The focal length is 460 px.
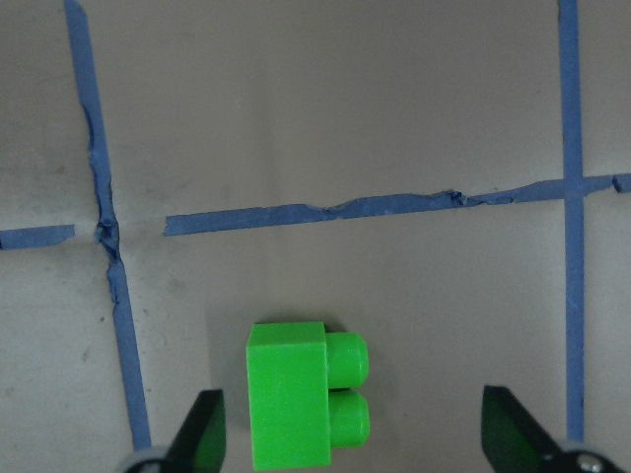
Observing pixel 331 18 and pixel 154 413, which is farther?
pixel 154 413

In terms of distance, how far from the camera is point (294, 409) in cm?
21.4

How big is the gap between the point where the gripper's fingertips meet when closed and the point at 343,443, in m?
0.075

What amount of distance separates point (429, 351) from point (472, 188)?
0.089 metres

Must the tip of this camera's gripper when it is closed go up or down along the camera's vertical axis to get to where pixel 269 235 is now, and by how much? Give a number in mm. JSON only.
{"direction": "up", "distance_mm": 59}

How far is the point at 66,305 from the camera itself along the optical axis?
9.32 inches

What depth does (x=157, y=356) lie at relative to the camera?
24.2cm

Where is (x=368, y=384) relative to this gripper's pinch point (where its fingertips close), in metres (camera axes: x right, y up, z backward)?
(0.015, -0.022, -0.087)

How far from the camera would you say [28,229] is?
230mm

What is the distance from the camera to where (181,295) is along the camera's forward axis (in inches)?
9.34

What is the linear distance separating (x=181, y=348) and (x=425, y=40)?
20.0cm

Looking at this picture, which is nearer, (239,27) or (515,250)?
(239,27)

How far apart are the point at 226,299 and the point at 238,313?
1.0 centimetres

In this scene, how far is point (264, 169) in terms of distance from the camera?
0.229 metres

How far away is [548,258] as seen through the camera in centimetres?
23.9

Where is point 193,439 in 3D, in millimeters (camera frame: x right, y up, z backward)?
(-33, -53, -117)

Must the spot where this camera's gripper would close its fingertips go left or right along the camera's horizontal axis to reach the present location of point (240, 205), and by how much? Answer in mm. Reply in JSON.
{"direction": "left", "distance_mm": 52}

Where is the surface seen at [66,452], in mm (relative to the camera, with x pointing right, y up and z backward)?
(-140, -121, -249)

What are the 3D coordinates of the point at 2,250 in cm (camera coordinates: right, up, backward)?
(-16.3, -0.9, -23.2)

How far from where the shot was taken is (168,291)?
237 millimetres

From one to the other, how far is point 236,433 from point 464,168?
0.187m

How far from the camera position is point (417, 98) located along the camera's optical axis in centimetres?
22.5

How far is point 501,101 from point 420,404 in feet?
0.540

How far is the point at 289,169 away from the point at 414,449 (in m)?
0.169
